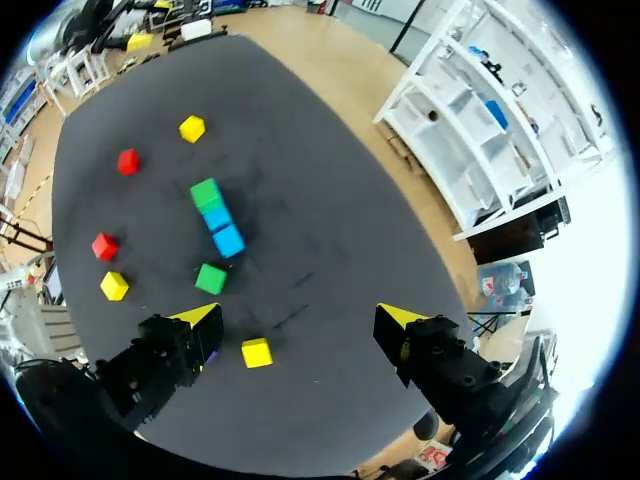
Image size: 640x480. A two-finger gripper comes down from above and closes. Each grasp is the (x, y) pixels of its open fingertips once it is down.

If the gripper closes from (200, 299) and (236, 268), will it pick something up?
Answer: Yes

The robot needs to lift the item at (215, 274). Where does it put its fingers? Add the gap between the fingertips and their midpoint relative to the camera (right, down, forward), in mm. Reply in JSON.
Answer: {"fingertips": [[196, 272], [232, 287]], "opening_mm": 55, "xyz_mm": [-125, 63, 261]}

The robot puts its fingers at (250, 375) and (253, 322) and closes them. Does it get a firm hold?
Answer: Yes

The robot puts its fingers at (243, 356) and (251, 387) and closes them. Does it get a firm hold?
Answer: No

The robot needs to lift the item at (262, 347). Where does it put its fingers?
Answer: [[237, 353], [275, 346]]

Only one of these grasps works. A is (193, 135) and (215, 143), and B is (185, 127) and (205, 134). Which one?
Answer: B

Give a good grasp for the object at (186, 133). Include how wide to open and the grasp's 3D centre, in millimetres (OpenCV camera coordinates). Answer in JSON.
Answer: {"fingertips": [[181, 148], [200, 117]], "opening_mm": 80, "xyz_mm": [-210, -184, 311]}

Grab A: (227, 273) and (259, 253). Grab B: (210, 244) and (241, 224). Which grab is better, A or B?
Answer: B

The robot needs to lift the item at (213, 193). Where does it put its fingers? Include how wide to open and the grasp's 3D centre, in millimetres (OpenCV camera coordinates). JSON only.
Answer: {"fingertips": [[187, 223], [239, 198]], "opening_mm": 81, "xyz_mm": [-125, -30, 265]}

